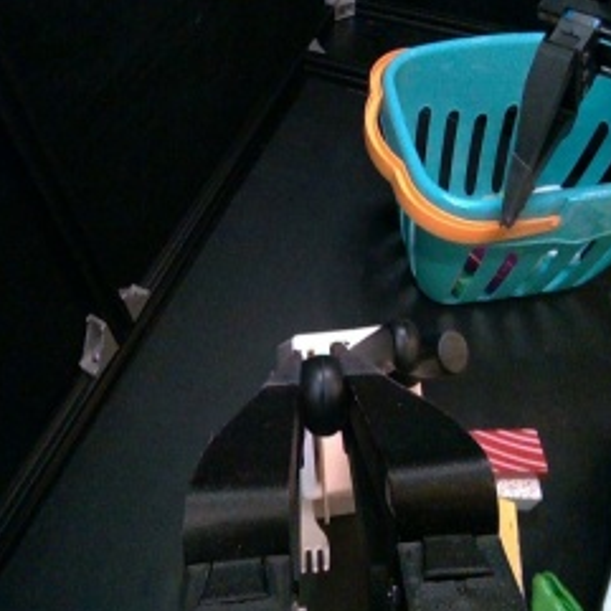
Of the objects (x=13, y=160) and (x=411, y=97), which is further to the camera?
(x=411, y=97)

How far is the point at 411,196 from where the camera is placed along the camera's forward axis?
28.4cm

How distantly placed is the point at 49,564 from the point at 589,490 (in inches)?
16.44

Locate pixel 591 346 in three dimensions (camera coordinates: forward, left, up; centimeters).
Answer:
(36.5, -26.8, -2.9)

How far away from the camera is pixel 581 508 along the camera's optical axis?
300mm

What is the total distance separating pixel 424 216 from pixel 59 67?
0.256 metres

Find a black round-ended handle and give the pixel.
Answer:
(320, 386)

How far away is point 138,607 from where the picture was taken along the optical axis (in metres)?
0.283

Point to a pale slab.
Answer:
[335,482]

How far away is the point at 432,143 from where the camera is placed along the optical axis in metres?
0.412

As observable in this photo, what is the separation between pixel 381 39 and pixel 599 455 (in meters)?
0.504

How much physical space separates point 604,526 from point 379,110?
0.300 meters

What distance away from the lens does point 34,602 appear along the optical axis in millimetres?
289

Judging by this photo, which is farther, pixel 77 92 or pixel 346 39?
pixel 346 39

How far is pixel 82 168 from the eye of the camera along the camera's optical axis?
29.6cm

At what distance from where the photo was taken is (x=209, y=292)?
1.341 feet

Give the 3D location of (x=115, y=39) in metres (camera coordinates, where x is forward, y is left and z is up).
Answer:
(0.292, 0.140, 0.148)

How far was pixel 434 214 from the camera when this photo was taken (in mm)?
272

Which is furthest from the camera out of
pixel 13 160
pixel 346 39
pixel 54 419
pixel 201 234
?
pixel 346 39
